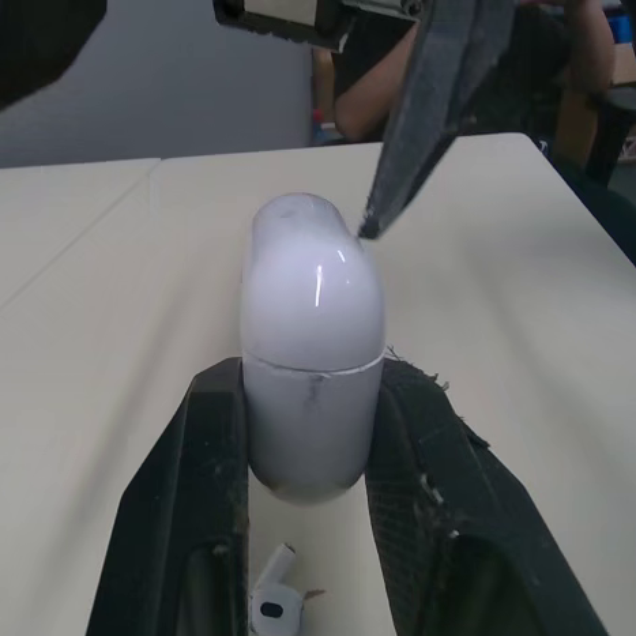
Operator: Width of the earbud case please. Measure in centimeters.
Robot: The span of the earbud case from edge to edge is 2.0 cm.
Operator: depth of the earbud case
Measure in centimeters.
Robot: From the lens, the earbud case is about 7.0 cm away.
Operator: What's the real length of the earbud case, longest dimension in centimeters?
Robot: The length of the earbud case is about 4.8 cm.
